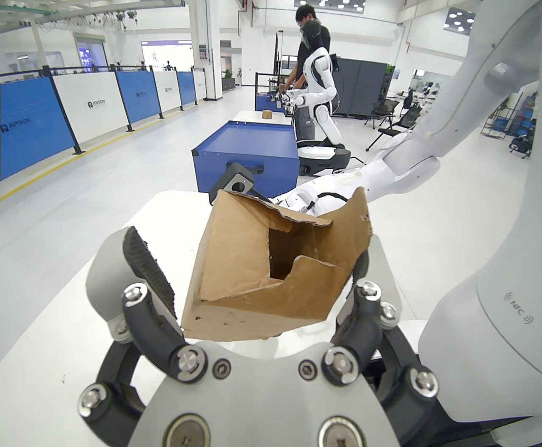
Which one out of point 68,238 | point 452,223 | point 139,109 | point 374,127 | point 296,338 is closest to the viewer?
point 296,338

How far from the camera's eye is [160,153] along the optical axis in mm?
2961

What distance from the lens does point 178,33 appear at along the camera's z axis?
17.532ft

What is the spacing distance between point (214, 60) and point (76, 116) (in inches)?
182.32

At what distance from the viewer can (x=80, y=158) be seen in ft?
8.953

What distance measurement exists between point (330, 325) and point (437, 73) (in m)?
8.206

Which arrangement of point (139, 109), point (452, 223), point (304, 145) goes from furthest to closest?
point (139, 109)
point (304, 145)
point (452, 223)

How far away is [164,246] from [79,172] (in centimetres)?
280.3

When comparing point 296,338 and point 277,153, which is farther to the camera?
point 277,153

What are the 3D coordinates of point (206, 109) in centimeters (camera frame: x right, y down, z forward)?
(-169.0, -348.2, 587.4)

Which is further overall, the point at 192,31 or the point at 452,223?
the point at 192,31

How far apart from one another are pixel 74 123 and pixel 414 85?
801.6cm

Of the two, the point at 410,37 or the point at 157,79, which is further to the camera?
the point at 410,37

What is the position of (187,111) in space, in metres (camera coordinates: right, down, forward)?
(-2.161, -3.313, 5.653)

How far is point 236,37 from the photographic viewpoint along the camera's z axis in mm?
5843

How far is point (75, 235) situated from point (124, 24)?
22.970 feet

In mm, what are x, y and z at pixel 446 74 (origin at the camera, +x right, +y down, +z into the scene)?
(5229, -4408, 5265)

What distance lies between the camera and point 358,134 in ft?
14.022

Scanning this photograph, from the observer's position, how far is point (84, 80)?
2742mm

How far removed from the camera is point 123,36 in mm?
5154

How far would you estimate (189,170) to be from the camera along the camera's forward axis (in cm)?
253.1

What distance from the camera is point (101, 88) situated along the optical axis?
10.029 feet

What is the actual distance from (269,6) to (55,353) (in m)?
8.122
